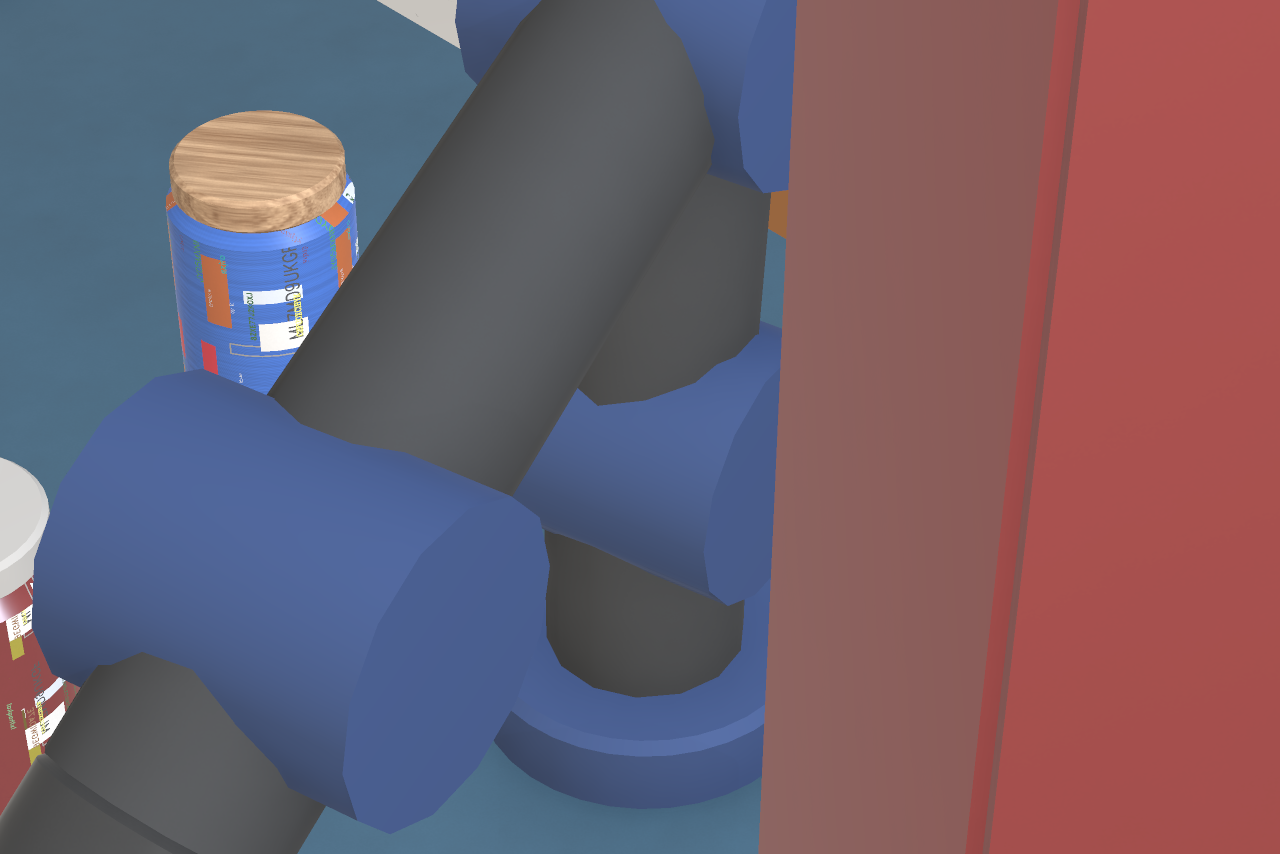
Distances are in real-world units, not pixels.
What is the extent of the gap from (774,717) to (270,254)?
32.1cm

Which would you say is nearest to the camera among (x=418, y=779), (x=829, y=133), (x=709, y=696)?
(x=829, y=133)

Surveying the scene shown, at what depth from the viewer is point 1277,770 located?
57.1 cm

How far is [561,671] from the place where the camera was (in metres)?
1.085

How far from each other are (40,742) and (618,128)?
31.4cm

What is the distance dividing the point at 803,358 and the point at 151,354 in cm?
54.7

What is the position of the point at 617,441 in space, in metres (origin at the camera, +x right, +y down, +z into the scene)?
(-0.008, 0.005, 0.994)

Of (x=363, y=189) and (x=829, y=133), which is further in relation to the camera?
(x=363, y=189)

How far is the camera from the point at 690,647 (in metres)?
1.065

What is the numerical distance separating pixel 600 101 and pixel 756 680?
0.287 m

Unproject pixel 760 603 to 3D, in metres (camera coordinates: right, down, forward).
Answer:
(0.046, 0.067, 1.115)

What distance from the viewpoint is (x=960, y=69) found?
0.552m

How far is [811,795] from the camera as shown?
33.03 inches

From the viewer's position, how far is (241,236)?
44.66 inches

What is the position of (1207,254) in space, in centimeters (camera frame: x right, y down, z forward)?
(9.5, -2.9, 49.1)

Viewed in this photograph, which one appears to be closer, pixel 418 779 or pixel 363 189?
pixel 418 779

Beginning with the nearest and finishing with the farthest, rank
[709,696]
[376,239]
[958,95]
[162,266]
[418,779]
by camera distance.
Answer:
[958,95], [418,779], [376,239], [709,696], [162,266]

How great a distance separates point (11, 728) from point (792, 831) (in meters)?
0.282

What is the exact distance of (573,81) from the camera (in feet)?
2.876

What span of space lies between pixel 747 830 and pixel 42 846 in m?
0.361

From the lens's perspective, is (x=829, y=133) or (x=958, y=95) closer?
(x=958, y=95)

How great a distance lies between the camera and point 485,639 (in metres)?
0.801

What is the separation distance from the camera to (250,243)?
1134mm
